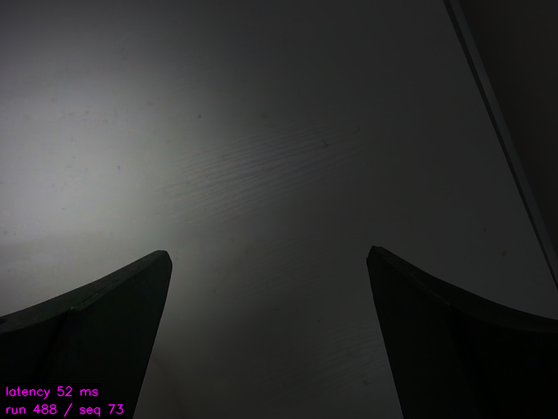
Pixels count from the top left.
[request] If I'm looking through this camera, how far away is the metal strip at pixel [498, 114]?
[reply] It's about 36.5 cm away.
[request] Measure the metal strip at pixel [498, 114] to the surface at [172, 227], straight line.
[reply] About 35.6 cm, straight-line.
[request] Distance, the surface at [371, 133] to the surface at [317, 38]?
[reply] I'd say 11.0 cm.
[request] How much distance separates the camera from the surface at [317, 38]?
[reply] It's about 34.3 cm away.
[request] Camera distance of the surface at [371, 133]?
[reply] 34.2 cm, roughly.
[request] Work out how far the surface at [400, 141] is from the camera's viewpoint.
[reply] Depth: 34.4 cm.
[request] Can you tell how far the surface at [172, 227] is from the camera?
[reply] Its depth is about 31.3 cm.
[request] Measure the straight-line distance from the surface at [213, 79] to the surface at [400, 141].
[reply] My estimate is 19.3 cm.
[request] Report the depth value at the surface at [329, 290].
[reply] Estimated at 32.3 cm.
